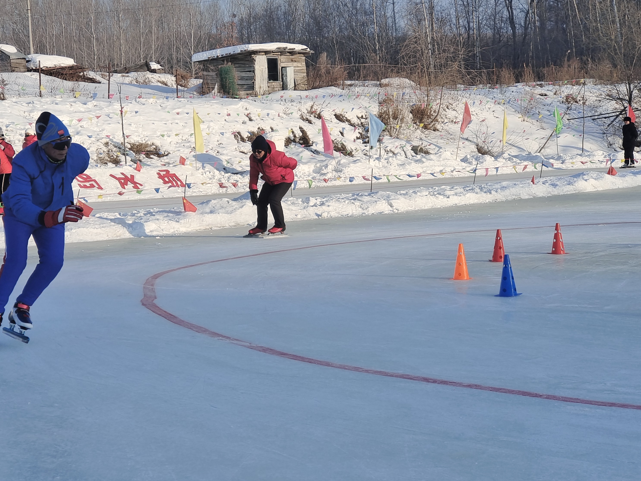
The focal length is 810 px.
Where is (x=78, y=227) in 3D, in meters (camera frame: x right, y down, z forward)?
(-3.64, -0.19, 12.04)

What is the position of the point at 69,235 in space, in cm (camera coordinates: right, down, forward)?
(-369, -8, 1177)

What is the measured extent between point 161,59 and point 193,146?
164 feet

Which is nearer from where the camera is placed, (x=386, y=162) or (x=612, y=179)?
(x=612, y=179)

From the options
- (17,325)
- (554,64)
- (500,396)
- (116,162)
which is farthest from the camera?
(554,64)

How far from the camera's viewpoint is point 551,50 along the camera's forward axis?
2610 inches

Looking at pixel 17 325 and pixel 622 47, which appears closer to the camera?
pixel 17 325

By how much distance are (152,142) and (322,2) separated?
5702 centimetres

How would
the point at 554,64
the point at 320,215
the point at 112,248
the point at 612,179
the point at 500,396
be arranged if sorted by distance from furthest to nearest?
the point at 554,64 → the point at 612,179 → the point at 320,215 → the point at 112,248 → the point at 500,396

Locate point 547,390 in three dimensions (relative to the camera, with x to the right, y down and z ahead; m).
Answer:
(1.17, 0.78, 4.30)

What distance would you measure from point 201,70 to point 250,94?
1037 centimetres

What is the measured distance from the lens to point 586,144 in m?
35.8

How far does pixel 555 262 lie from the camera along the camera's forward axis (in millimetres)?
8860

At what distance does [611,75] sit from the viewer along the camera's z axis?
4078 centimetres

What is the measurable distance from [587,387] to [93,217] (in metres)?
10.2

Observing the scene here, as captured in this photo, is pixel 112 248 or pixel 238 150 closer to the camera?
pixel 112 248

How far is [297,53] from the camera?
140 feet

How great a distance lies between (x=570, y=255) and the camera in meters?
9.36

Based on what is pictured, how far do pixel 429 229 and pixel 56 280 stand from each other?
6024 millimetres

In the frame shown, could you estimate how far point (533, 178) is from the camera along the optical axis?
20.6 metres

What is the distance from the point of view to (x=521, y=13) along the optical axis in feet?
238

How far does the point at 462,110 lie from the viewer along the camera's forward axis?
38162 millimetres

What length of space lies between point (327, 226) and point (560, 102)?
32.1 meters
